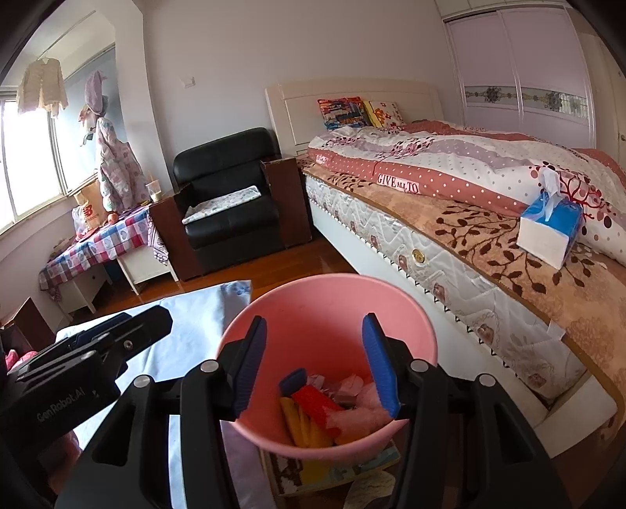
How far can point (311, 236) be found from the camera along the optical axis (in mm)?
1524

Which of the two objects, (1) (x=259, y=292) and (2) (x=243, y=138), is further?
(2) (x=243, y=138)

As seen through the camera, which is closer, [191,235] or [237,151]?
[191,235]

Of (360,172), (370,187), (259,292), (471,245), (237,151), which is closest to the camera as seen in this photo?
(471,245)

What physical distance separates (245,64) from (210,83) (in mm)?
327

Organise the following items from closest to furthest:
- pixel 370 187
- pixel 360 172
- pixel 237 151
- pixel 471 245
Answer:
pixel 471 245 < pixel 370 187 < pixel 360 172 < pixel 237 151

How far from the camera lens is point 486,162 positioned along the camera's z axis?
421mm

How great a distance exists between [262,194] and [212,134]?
0.872 m

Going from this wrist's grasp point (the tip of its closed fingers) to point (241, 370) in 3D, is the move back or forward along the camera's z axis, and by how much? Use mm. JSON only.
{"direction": "back", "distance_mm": 46}

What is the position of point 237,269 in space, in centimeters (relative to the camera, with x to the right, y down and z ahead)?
(-47.2, 6.7, 142.6)

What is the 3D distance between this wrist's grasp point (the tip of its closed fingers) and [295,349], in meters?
0.240

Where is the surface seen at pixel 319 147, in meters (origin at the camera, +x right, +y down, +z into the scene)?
(0.030, -0.650, 1.319)

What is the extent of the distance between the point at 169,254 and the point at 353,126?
1.584 meters

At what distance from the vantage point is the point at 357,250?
37.99 inches

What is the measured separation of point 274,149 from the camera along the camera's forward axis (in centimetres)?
179.5

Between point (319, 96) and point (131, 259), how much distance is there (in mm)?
1870

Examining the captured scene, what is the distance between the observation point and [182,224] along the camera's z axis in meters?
1.237

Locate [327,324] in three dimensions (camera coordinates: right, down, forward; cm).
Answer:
(1.9, 9.6, 33.8)

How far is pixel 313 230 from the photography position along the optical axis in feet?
5.087

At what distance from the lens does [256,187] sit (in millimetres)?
1559

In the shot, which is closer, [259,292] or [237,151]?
[259,292]

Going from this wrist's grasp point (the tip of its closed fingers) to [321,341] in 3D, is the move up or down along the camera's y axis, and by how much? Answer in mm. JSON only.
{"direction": "down", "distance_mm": 90}

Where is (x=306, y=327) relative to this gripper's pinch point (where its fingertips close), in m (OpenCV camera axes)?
(-0.012, 0.063, 0.208)

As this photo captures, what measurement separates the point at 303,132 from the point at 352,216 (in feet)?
4.014

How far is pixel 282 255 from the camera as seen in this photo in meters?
1.467

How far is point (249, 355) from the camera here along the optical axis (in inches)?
3.72

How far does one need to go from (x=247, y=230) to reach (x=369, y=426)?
1.255 metres
